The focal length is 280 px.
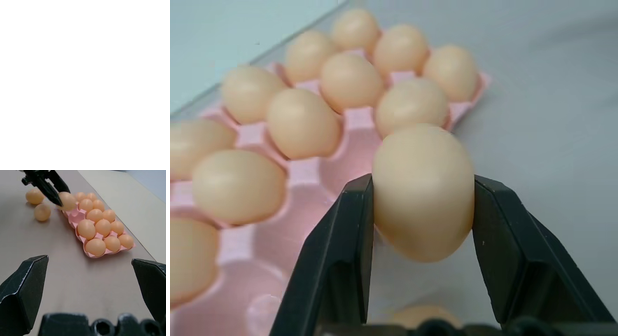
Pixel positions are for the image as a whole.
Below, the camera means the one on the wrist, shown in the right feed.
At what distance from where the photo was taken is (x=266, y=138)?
0.150 metres

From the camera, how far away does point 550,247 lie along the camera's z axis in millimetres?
66

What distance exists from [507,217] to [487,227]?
10 millimetres

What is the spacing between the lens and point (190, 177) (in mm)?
140

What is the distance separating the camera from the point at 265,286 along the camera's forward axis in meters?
0.127

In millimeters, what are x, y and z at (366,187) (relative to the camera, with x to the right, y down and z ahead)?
(-8, 5, 86)

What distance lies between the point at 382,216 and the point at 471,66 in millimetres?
129

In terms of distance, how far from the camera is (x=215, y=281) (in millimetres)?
125

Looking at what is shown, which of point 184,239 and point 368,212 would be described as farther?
point 184,239

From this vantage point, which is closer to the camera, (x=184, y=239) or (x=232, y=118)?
(x=184, y=239)

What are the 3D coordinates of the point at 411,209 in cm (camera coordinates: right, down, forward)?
(0.6, 1.2, 8.6)

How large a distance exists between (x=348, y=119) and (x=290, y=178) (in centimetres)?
4.7

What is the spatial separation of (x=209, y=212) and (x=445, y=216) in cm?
11.1

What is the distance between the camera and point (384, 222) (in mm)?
94

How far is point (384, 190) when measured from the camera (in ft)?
0.298

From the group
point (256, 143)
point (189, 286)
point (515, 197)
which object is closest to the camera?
point (515, 197)

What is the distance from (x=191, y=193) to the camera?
13.2cm
